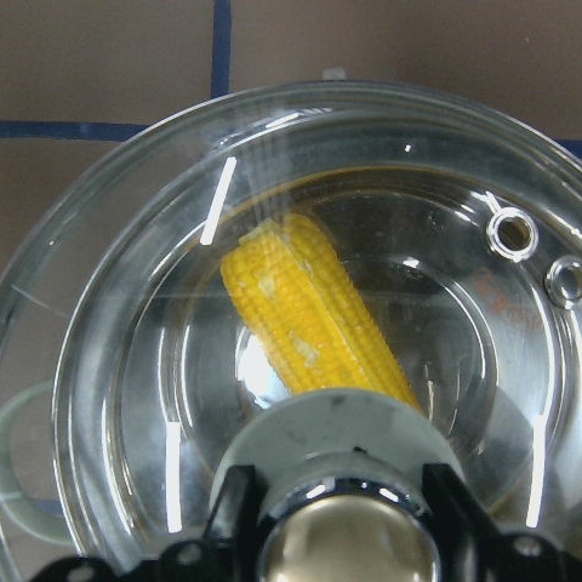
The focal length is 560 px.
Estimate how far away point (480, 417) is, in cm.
27.6
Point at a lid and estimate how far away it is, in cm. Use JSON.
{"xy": [90, 329], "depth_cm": 21.3}
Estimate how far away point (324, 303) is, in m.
0.239
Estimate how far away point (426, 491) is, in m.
0.147
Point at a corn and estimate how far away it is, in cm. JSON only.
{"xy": [307, 314], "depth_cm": 24.0}
